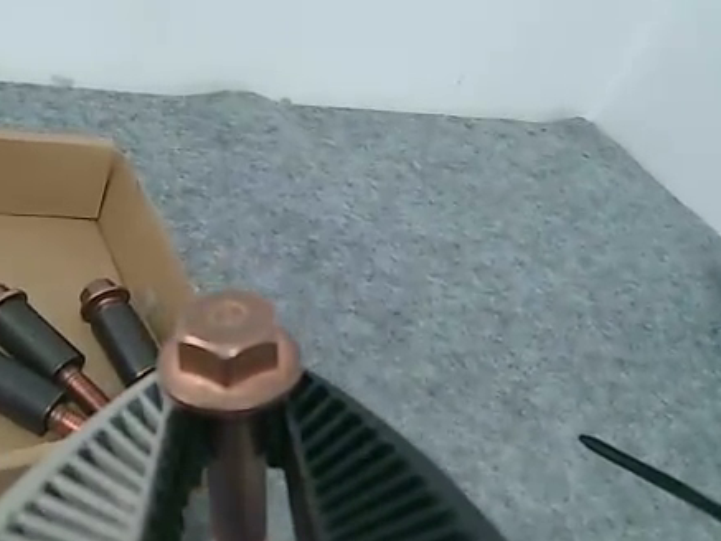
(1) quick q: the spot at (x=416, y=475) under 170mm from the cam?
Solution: yes
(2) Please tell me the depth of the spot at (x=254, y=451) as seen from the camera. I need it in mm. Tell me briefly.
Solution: The z-distance from the camera to the spot at (x=254, y=451) is 111mm.
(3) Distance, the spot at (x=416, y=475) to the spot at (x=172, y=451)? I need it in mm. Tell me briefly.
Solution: The direct distance between the spot at (x=416, y=475) and the spot at (x=172, y=451) works out to 33mm.
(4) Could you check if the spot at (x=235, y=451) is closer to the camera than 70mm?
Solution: no
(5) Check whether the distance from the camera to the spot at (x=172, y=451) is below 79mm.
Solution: no
